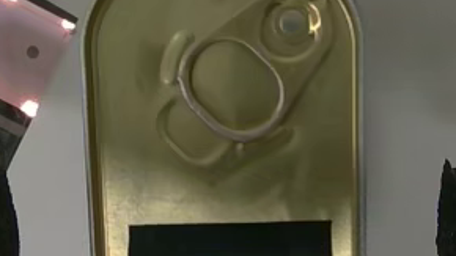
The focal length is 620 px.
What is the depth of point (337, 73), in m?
0.123
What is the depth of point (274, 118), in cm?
12.4
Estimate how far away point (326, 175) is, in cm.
12.6
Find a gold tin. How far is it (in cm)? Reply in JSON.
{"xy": [224, 65], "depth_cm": 12.4}
